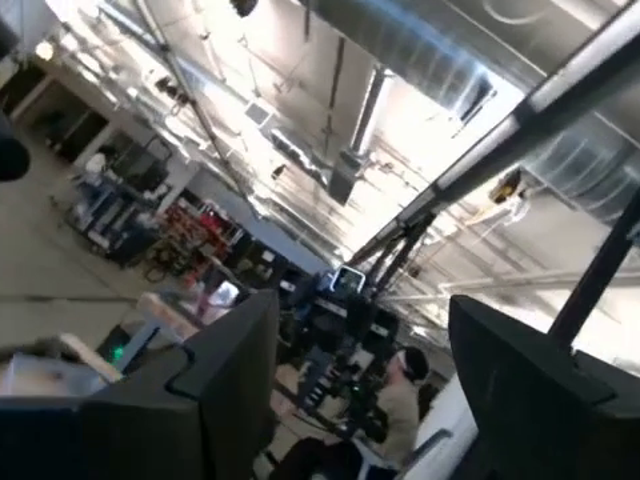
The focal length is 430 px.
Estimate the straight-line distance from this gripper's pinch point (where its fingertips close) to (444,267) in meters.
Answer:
4.803

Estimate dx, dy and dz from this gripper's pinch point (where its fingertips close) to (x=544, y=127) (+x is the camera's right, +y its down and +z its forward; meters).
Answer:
(0.818, -0.436, 1.467)

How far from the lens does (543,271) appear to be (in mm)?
3897

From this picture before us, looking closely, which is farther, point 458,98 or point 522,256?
point 522,256

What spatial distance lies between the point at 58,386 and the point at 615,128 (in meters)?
2.317

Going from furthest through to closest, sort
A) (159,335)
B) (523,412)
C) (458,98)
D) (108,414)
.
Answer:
1. (458,98)
2. (159,335)
3. (523,412)
4. (108,414)

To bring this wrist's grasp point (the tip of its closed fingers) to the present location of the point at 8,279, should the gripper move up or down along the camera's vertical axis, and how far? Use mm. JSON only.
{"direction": "down", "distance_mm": 269}

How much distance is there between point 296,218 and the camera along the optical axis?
4999 millimetres

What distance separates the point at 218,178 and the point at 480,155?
136.69 inches

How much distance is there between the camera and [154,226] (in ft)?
15.650

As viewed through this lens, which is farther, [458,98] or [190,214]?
[190,214]

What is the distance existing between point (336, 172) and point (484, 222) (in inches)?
63.96

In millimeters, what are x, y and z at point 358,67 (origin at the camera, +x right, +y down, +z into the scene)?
(273, -1228, 3076)

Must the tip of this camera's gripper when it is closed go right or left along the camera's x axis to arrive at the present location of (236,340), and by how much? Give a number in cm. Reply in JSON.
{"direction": "left", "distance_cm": 2.7}

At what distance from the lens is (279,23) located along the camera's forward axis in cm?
321.5

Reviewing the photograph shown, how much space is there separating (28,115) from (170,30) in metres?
1.969

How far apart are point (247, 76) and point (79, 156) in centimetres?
214.4

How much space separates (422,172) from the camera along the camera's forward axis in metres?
3.738

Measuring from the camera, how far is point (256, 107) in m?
4.459

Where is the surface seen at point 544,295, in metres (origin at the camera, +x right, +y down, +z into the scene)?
(2.099, 0.516, 3.976)

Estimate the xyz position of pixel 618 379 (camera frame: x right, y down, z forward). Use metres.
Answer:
(0.045, 0.021, 0.064)

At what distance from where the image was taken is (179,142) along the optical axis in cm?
490.5

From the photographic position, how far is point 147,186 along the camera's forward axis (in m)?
4.829

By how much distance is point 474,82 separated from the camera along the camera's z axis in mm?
2053

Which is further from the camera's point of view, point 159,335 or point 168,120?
point 168,120

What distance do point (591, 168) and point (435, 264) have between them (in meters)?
2.820

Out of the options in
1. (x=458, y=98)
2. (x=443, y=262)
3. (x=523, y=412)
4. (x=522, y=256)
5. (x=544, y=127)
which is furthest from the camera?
(x=443, y=262)
